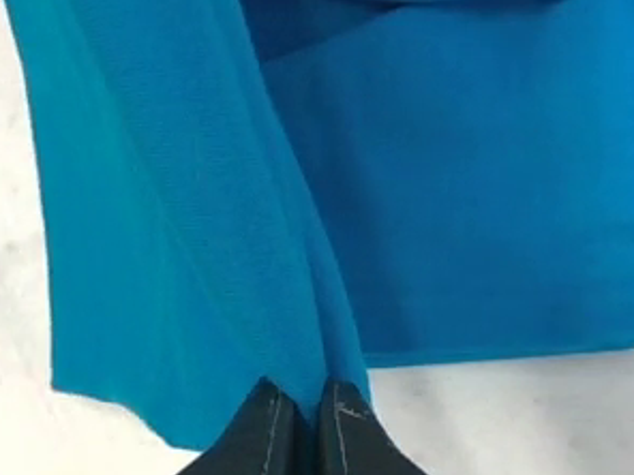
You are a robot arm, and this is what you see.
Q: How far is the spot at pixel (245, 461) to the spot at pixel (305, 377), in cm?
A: 3.1 cm
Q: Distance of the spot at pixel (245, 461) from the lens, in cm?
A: 10.0 cm
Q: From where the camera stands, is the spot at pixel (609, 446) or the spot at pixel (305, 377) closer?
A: The spot at pixel (305, 377)
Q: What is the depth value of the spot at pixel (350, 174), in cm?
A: 25.0 cm
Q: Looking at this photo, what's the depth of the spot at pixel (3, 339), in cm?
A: 29.9 cm
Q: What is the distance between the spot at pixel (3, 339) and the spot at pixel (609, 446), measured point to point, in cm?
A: 20.9 cm
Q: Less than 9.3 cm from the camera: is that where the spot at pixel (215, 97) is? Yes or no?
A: No
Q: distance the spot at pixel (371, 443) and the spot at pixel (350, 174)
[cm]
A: 15.0 cm
